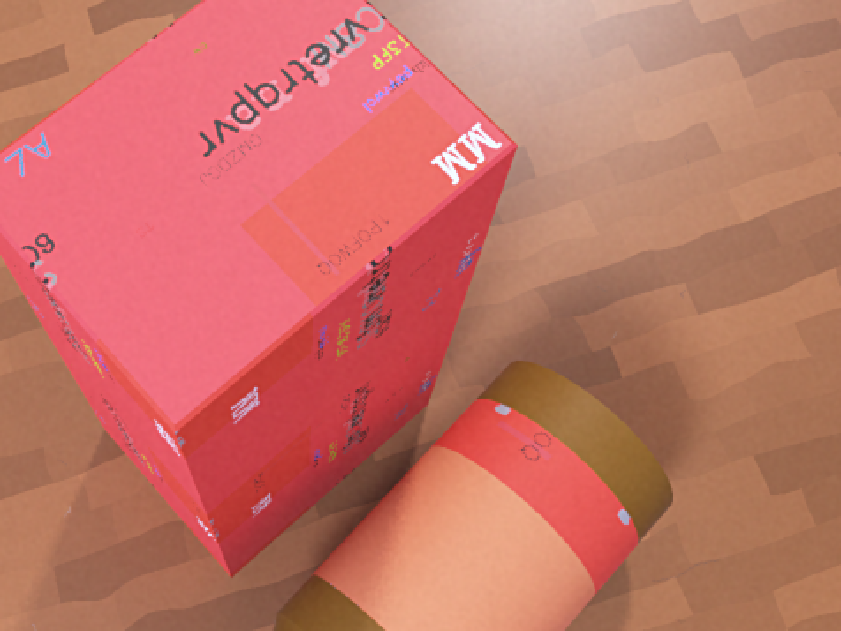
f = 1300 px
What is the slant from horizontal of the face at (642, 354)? 0 deg.
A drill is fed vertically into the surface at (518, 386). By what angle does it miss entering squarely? 49 deg.
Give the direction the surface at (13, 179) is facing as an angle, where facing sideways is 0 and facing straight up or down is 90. 90 deg.
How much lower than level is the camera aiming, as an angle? 70 deg.
